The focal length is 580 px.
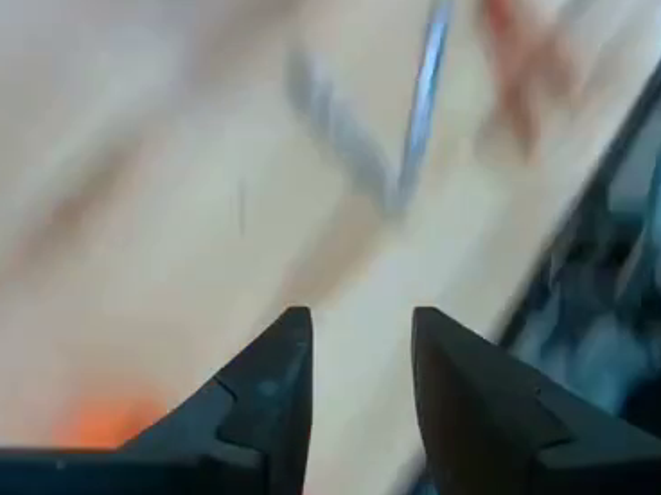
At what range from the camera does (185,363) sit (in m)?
0.246

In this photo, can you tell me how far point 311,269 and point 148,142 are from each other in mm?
95

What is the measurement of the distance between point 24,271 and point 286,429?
6.93 inches

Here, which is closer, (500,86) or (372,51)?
(372,51)

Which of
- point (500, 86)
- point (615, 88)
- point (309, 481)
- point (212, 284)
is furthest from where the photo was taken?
point (615, 88)

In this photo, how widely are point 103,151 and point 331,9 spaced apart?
0.415ft

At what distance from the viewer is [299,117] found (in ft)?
0.874

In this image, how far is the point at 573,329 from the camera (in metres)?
0.387

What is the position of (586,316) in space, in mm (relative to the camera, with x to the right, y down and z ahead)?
(170, 46, 392)

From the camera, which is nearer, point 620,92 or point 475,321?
point 475,321

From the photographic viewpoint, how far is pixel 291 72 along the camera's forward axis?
10.35 inches

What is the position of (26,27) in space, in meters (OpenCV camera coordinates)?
(-0.109, -0.079, 0.202)

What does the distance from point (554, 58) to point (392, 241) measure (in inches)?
6.66

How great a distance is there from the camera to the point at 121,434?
9.15 inches

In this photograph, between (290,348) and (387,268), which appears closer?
(290,348)

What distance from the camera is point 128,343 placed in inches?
9.10

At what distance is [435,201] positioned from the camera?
0.317m

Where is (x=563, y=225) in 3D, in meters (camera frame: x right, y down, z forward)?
(0.150, -0.015, 0.380)

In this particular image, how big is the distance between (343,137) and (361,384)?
0.125m

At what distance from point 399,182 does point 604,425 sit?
244 millimetres

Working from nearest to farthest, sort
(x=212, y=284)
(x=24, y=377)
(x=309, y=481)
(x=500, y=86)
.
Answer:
1. (x=24, y=377)
2. (x=212, y=284)
3. (x=309, y=481)
4. (x=500, y=86)

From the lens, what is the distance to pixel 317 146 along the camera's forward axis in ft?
0.896

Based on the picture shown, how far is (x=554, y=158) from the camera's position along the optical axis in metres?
0.371
